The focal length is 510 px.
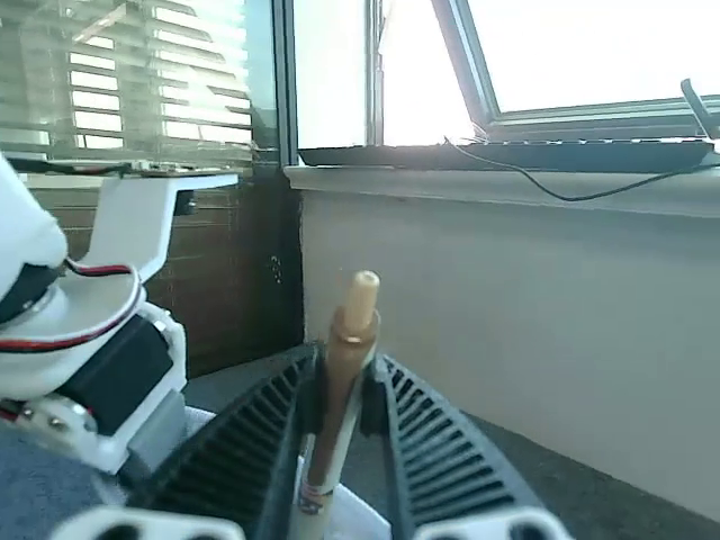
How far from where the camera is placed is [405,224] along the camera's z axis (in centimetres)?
59.6

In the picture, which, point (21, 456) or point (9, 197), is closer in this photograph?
point (9, 197)

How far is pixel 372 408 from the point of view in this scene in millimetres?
118

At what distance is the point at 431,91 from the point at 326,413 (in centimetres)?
84.4

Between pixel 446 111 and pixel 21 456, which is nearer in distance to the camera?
pixel 21 456

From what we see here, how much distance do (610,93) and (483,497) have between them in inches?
32.85

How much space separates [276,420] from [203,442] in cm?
1.5

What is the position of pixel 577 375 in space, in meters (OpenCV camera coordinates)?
(0.192, 0.099, 0.480)

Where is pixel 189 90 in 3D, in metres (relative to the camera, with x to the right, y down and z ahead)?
(-0.248, -0.242, 0.683)

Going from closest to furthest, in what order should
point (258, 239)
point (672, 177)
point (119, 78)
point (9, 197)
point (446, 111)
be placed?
point (9, 197), point (672, 177), point (119, 78), point (258, 239), point (446, 111)

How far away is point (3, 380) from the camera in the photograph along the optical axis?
149 mm

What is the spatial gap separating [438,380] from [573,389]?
0.532 feet

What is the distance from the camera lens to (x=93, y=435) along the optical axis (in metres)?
0.164

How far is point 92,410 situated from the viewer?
0.162m

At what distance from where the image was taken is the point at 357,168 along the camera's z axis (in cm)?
60.1

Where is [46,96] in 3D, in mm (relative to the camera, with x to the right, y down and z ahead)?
(-381, -203, 590)

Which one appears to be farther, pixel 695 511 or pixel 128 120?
pixel 128 120

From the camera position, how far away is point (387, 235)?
0.620m

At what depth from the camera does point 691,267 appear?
39.9 centimetres

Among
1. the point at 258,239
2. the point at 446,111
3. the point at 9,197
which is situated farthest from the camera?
the point at 446,111

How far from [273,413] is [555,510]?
1.345 ft

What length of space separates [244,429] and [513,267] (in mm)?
443

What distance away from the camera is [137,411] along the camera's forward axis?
178mm
